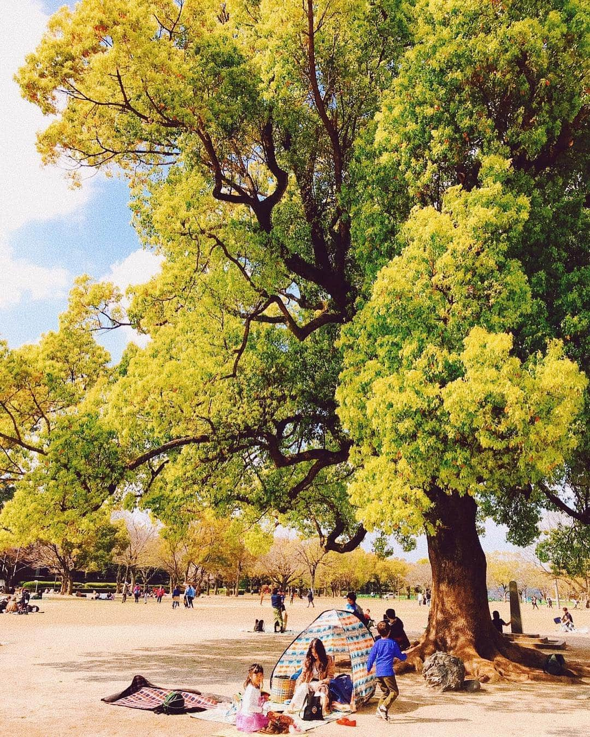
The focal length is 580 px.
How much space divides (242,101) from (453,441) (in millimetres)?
8102

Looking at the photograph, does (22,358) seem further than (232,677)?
Yes

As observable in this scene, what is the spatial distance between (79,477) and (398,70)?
10.5m

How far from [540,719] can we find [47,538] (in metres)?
9.25

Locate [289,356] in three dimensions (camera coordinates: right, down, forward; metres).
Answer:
(-0.13, -0.29, 14.16)

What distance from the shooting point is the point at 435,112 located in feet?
32.6

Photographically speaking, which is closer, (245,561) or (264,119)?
(264,119)

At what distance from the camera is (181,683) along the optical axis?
10.3 m

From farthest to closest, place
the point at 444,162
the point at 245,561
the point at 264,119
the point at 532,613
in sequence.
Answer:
the point at 245,561 > the point at 532,613 > the point at 264,119 > the point at 444,162

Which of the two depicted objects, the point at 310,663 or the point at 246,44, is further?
the point at 246,44

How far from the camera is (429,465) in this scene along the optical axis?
27.7 ft

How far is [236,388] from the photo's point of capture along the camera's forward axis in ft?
44.7

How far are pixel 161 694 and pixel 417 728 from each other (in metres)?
3.85

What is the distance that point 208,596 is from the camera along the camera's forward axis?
203 feet

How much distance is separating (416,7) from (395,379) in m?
7.43

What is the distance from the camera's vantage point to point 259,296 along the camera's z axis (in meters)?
13.5

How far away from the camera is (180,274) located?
12.7 metres

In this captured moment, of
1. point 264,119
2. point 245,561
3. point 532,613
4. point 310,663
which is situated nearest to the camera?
point 310,663

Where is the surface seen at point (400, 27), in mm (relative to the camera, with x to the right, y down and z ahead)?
(2082, -6754, 11445)

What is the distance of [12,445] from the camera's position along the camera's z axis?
14.0 meters

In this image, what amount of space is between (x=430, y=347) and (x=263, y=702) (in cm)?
562

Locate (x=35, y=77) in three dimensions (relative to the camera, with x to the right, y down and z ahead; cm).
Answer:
(-517, -581, 1152)

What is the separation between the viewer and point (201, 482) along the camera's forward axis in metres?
14.4
